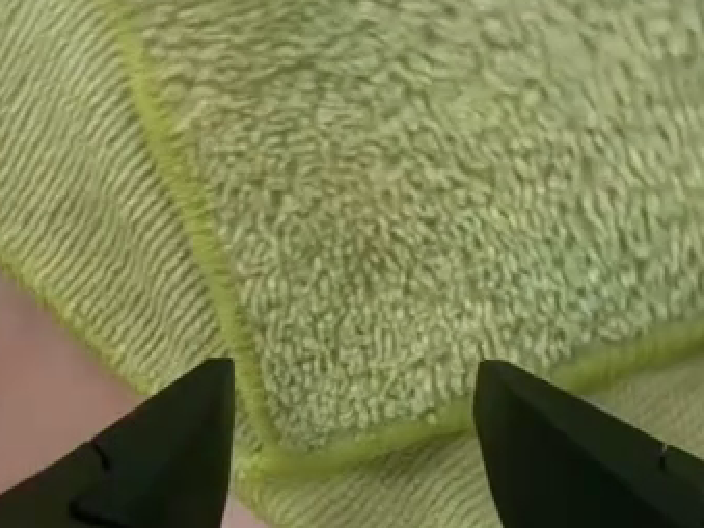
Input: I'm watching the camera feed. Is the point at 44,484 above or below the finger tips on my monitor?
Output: below
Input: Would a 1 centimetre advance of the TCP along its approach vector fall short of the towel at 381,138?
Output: yes
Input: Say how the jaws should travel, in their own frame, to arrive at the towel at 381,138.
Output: 0.003 m to the right, 0.038 m up, 0.021 m forward
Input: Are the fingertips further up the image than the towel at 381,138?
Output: no
